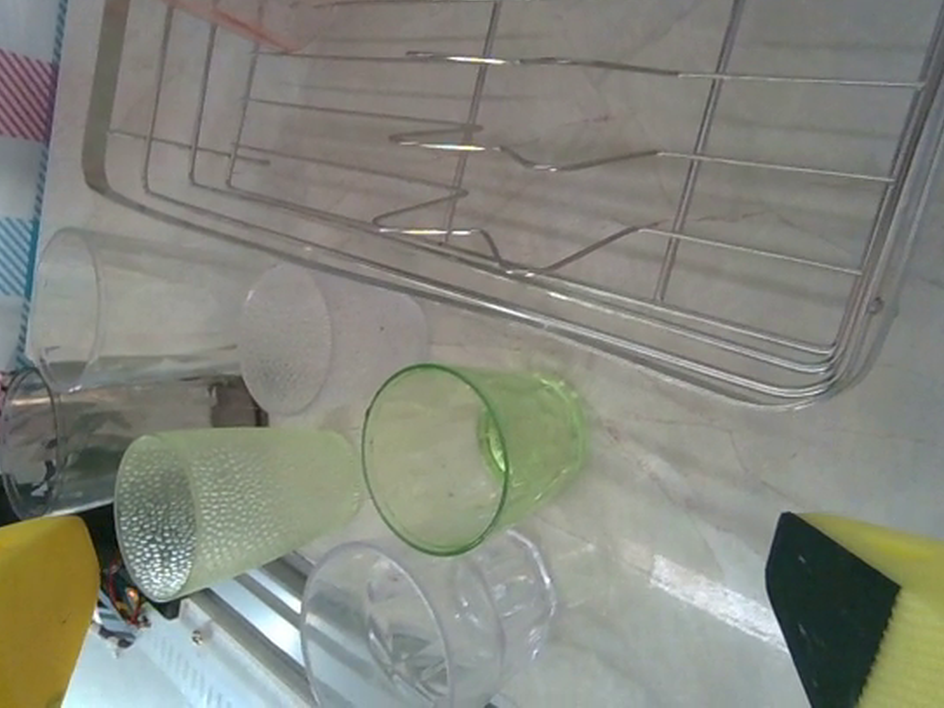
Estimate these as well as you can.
Query: What depth does the camera see the rack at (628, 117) at?
A: 6.2 centimeters
B: 65.6 centimeters
C: 13.6 centimeters
D: 29.9 centimeters
Result: D
Query: How far is the rack laterally from where the fingertips are?
A: right: 8.8 centimeters
B: left: 8.8 centimeters
Result: A
Query: If I wanted my jaws lined up with the green cup at (470, 447), how far would I slide sideways?
A: left: 2.2 centimeters
B: right: 2.2 centimeters
Result: B
Query: How far is the green cup at (470, 447) beyond where the jaws currently end, along the gripper axis?
A: 2.1 centimeters
B: 9.5 centimeters
C: 20.2 centimeters
D: 4.5 centimeters
Result: C
